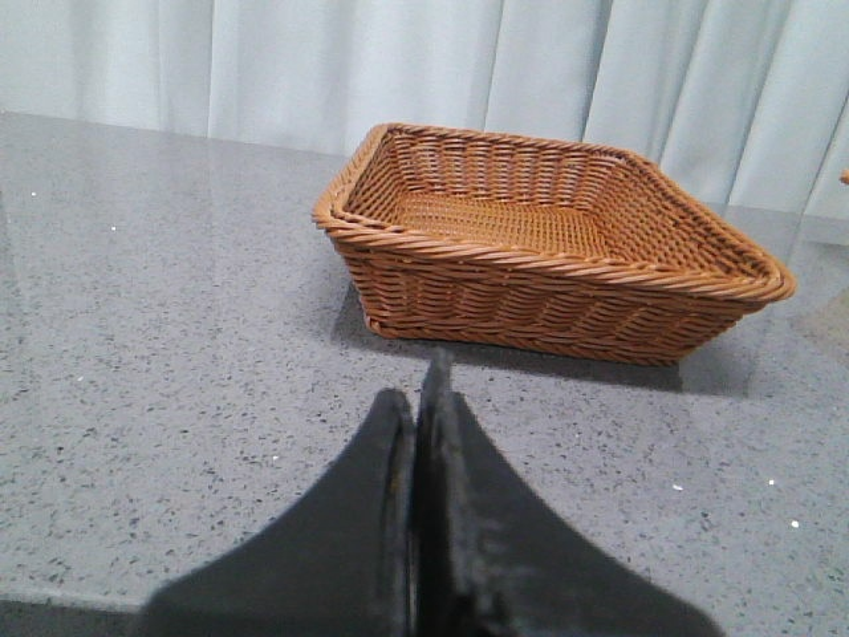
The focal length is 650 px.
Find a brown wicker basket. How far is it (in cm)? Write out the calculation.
Pixel: (549, 275)
Edges: (316, 221), (787, 271)
Size in pixels = sqrt((787 - 316)^2 + (271 - 221)^2) = 474 px
Real size ≈ 23.1 cm
Depth = focal length * real size / size in pixels = 650 * 23.1 / 474 = 31.7 cm
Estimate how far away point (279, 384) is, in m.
0.294
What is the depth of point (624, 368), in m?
0.350
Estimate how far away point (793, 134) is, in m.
0.747
